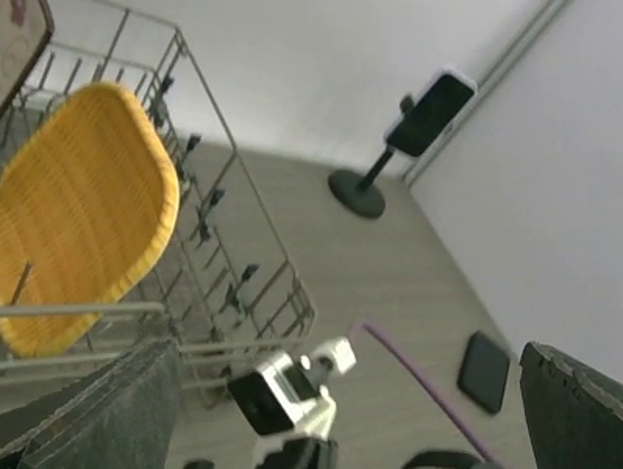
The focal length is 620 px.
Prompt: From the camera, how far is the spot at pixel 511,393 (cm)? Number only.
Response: 90.6

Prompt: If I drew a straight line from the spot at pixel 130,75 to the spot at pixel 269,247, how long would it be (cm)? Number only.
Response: 28.3

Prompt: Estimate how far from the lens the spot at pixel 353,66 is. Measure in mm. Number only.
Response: 989

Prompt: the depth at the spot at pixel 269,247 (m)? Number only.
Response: 0.837

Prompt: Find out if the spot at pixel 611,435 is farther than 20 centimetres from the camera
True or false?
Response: false

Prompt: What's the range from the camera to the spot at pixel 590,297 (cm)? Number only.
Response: 94.6

